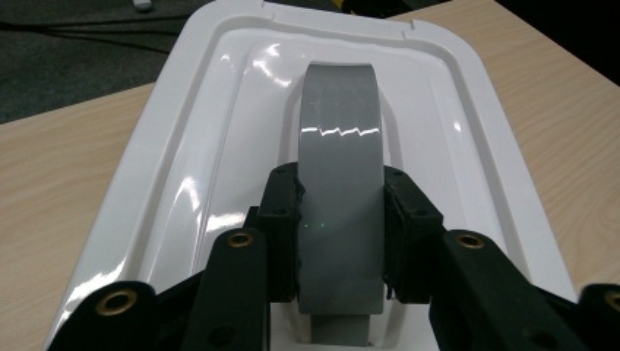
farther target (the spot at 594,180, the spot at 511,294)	The spot at 594,180.
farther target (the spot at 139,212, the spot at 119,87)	The spot at 119,87.
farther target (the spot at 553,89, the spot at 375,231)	The spot at 553,89.
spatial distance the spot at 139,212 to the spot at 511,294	142 mm.
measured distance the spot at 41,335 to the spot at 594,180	490 mm.
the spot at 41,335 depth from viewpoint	197 mm.
